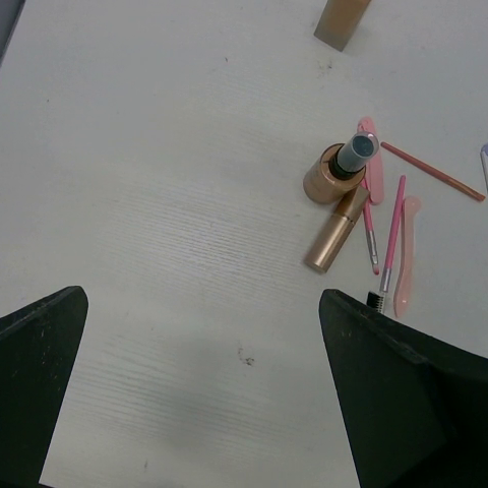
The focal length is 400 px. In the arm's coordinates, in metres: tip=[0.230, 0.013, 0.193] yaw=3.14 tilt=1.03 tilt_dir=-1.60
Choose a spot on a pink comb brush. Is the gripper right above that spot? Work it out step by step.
Pink comb brush: pixel (380, 299)
Spot straight below the gripper: (201, 302)
Error right in the image ~ 0.152 m
Error up in the image ~ 0.003 m
Image right, in the arm's axes = (cos(yaw), sin(yaw)) = (cos(3.14), sin(3.14)) = (-1.000, 0.002)
Image up, in the arm's axes = (-sin(yaw), cos(yaw)) = (-0.002, -1.000)
Move = error right * image right + error up * image up = 0.152 * (-1.000, 0.002) + 0.003 * (-0.002, -1.000) = (-0.152, -0.003) m
Target = tip + move = (0.230, 0.013) + (-0.152, -0.003) = (0.078, 0.010) m
Distance to move = sqrt((-0.152)**2 + (-0.003)**2) = 0.152 m
Lined up (within 0.02 m)? 0.152 >= 0.02, so no
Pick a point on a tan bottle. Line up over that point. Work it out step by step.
Tan bottle: pixel (338, 172)
Spot straight below the gripper: (201, 302)
Error right in the image ~ 0.097 m
Error up in the image ~ 0.093 m
Image right, in the arm's axes = (cos(yaw), sin(yaw)) = (cos(3.14), sin(3.14)) = (-1.000, 0.002)
Image up, in the arm's axes = (-sin(yaw), cos(yaw)) = (-0.002, -1.000)
Move = error right * image right + error up * image up = 0.097 * (-1.000, 0.002) + 0.093 * (-0.002, -1.000) = (-0.097, -0.093) m
Target = tip + move = (0.230, 0.013) + (-0.097, -0.093) = (0.133, -0.080) m
Distance to move = sqrt((-0.097)**2 + (-0.093)**2) = 0.134 m
Lined up before moving (within 0.02 m)? 0.134 >= 0.02, so no
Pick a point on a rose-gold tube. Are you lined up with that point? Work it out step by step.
Rose-gold tube: pixel (328, 243)
Spot straight below the gripper: (201, 302)
Error right in the image ~ 0.104 m
Error up in the image ~ 0.048 m
Image right, in the arm's axes = (cos(yaw), sin(yaw)) = (cos(3.14), sin(3.14)) = (-1.000, 0.002)
Image up, in the arm's axes = (-sin(yaw), cos(yaw)) = (-0.002, -1.000)
Move = error right * image right + error up * image up = 0.104 * (-1.000, 0.002) + 0.048 * (-0.002, -1.000) = (-0.104, -0.048) m
Target = tip + move = (0.230, 0.013) + (-0.104, -0.048) = (0.126, -0.035) m
Distance to move = sqrt((-0.104)**2 + (-0.048)**2) = 0.115 m
Lined up (within 0.02 m)? 0.115 >= 0.02, so no
